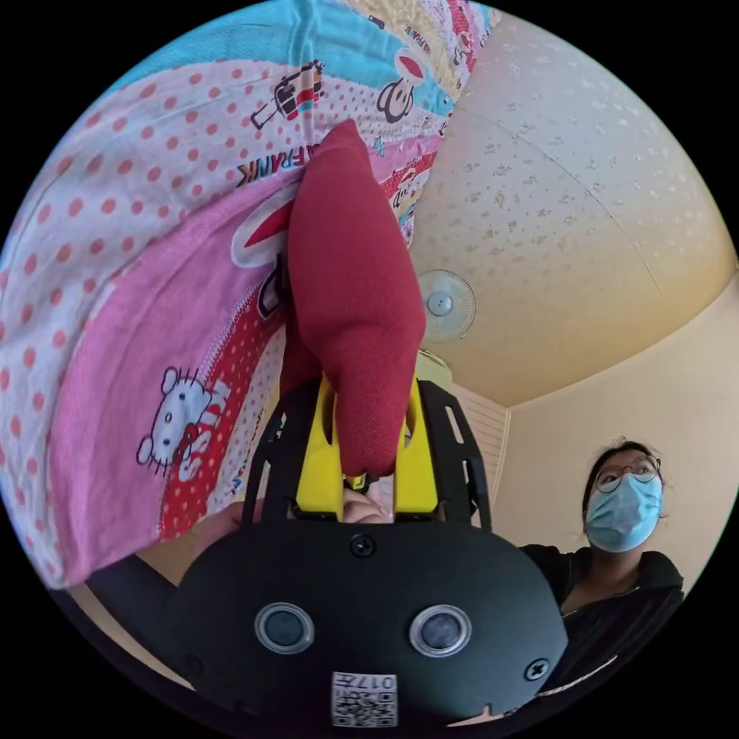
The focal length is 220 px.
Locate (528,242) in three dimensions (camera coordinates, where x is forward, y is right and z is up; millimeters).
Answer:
(1244, 1218, 1051)

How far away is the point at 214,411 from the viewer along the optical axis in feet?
0.760

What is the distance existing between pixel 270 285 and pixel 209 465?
27.2 cm

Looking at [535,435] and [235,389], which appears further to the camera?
[535,435]

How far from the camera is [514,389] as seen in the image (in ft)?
9.841

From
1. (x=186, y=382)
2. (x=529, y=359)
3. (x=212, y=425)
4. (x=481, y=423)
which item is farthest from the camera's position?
(x=481, y=423)

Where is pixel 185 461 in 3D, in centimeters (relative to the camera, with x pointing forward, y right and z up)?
(18.2, -21.6, -9.7)

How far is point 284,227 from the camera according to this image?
24.4 centimetres

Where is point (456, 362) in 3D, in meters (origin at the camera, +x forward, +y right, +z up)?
(2.983, 1.193, 0.206)

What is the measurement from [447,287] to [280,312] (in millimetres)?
1438

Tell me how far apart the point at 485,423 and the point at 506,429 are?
527 millimetres

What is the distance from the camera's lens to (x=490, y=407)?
3467mm

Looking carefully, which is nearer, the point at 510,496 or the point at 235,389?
the point at 235,389

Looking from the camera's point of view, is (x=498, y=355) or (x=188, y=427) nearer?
(x=188, y=427)

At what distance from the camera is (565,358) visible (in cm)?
203.8

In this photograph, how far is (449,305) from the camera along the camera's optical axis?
1.487 m

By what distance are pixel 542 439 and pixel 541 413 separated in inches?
16.88

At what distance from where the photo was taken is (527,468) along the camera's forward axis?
2.688 metres

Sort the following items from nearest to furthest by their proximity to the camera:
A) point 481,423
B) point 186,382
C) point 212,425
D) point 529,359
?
point 186,382 < point 212,425 < point 529,359 < point 481,423

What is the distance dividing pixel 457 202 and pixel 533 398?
10.358 feet

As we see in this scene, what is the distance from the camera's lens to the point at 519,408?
3309mm

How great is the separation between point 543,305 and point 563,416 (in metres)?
1.817

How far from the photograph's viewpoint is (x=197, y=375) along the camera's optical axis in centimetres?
18.9
